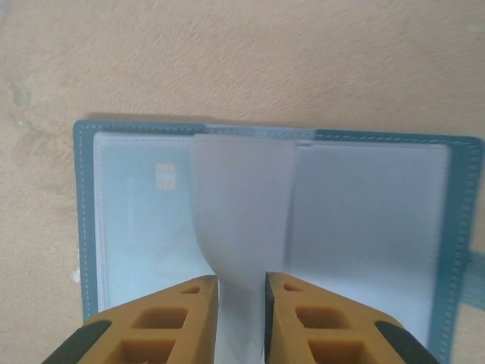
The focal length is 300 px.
(1) Suppose the pale credit card @ <144, 219> moved straight down the image without any sideways drift. Would it end up in the left half of the frame?
Solution: Yes
(2) From the camera's view, which side of the gripper is the pale credit card @ <144, 219> not on, left or right?
Solution: Right
(3) Hit the card holder @ <85, 227> sideways toward the farthest side edge of the frame. Which way is that, left or right?
Solution: Right
